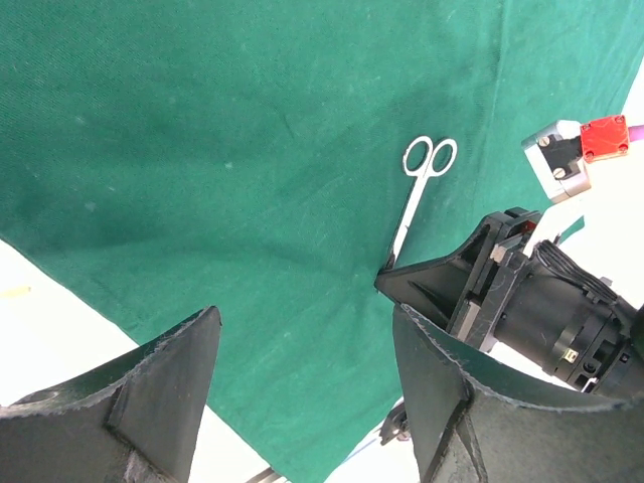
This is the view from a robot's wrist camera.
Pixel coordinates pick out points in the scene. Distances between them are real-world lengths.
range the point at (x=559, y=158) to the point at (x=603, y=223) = 541 mm.
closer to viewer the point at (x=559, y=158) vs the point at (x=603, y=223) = The point at (x=559, y=158).
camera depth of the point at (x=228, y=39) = 152 mm.
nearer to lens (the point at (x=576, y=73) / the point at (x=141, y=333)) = The point at (x=141, y=333).
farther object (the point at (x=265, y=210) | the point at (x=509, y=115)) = The point at (x=509, y=115).
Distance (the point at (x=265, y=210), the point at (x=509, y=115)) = 232 mm.
